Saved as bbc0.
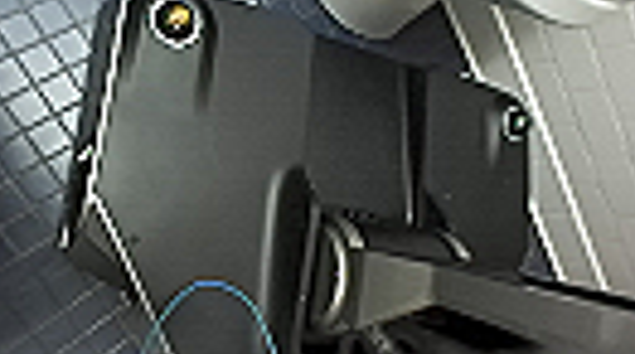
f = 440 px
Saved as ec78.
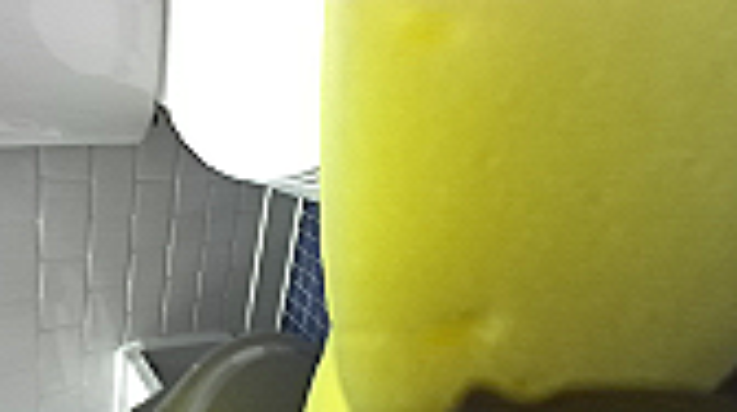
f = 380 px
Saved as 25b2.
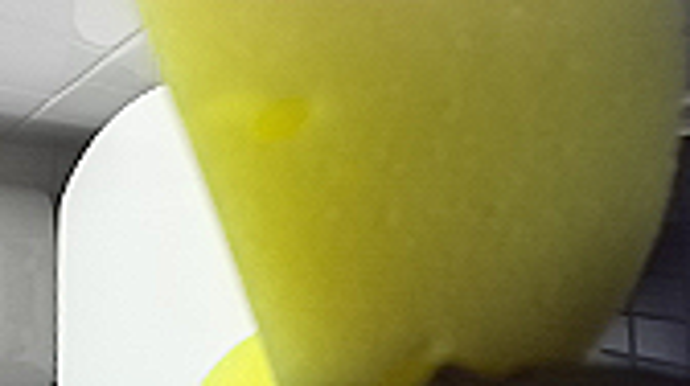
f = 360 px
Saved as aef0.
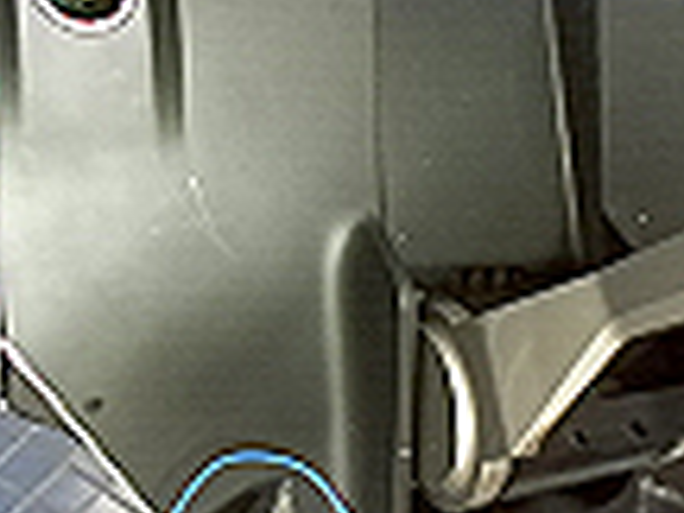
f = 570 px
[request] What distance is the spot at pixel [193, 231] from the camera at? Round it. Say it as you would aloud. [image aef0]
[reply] Thirty-three centimetres.
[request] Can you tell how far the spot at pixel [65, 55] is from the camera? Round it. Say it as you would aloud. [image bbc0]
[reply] Sixty-two centimetres.
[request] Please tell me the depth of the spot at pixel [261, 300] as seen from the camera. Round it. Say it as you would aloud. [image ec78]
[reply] One hundred six centimetres.
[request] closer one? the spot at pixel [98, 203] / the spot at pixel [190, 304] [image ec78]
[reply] The spot at pixel [98, 203].
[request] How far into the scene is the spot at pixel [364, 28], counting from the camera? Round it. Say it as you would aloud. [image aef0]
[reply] Thirty-seven centimetres.
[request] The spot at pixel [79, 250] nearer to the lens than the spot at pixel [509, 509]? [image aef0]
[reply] Yep.
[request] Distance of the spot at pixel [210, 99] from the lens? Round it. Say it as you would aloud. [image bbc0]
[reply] Forty-seven centimetres.
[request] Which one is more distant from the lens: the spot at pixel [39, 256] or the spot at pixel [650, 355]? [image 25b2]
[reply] The spot at pixel [39, 256].
